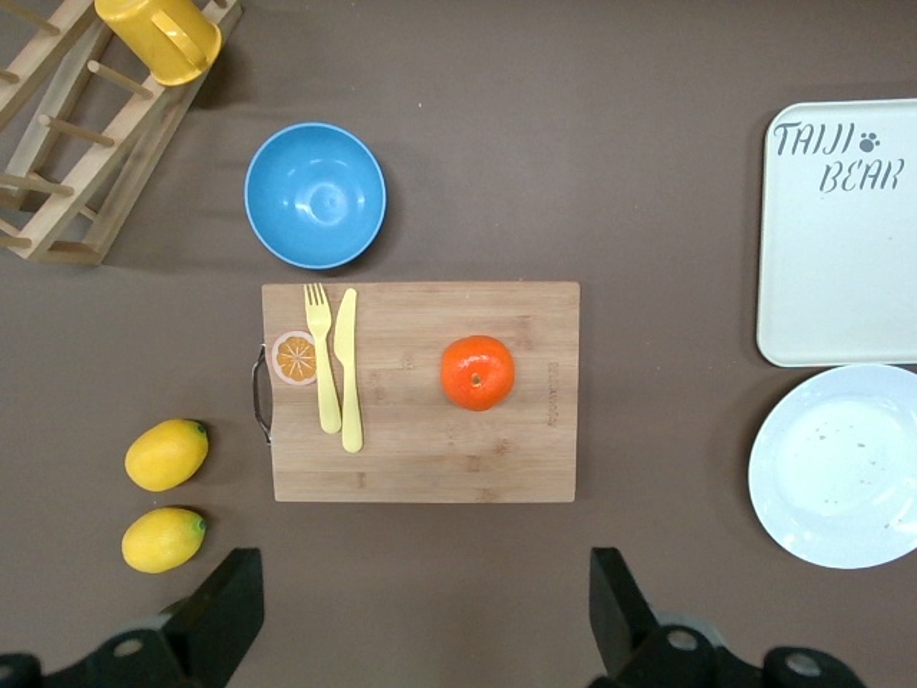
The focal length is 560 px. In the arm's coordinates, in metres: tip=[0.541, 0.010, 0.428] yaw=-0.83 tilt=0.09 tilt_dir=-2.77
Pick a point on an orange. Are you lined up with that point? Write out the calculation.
Orange: pixel (476, 373)
Where the gripper would land: (465, 347)
Error right in the picture ≈ 0.011 m
Error up in the picture ≈ -0.022 m
Picture right, in the arm's axes = (cos(yaw), sin(yaw)) = (cos(-0.83), sin(-0.83)) = (0.675, -0.738)
Picture up, in the arm's axes = (-sin(yaw), cos(yaw)) = (0.738, 0.675)
Move = error right × picture right + error up × picture up = 0.011 × (0.675, -0.738) + (-0.022) × (0.738, 0.675) = (-0.009, -0.023) m
Goal = tip + move = (0.541, 0.010) + (-0.009, -0.023) = (0.532, -0.013) m
Distance to move = √((-0.009)² + (-0.023)²) = 0.025 m
Lined up (within 0.02 m)? 0.025 ≥ 0.02, so no
